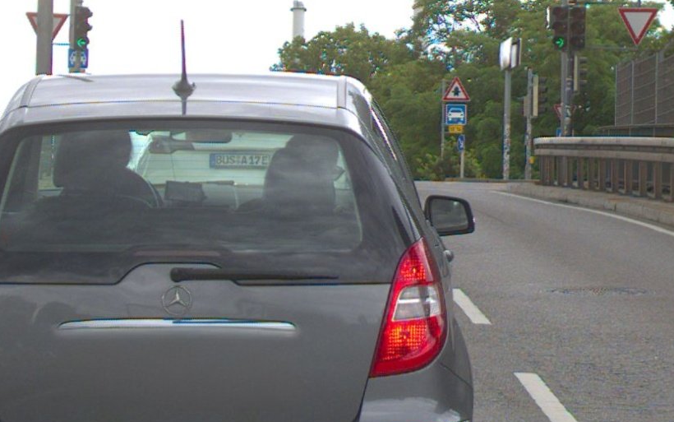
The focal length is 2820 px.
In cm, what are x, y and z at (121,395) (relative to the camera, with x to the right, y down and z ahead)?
(-61, 52, 801)

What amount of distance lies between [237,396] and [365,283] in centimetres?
48

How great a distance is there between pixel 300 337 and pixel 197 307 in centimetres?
30

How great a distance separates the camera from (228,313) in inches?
313

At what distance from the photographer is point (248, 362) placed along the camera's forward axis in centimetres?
796

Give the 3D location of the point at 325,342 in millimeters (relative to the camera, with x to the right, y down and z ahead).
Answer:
(-32, 368, 7965)

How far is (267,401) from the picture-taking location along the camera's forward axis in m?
7.95

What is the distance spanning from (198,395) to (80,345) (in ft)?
1.21

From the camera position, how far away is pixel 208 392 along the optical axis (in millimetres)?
7957

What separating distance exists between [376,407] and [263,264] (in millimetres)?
612

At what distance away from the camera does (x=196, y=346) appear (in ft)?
26.0

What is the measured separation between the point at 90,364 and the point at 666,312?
11.5 metres

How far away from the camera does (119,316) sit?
791 centimetres

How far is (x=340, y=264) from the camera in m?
8.42

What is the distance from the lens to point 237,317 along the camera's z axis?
792cm

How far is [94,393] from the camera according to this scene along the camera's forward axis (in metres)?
7.72

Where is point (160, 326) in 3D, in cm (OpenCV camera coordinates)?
(-49, 32, 793)
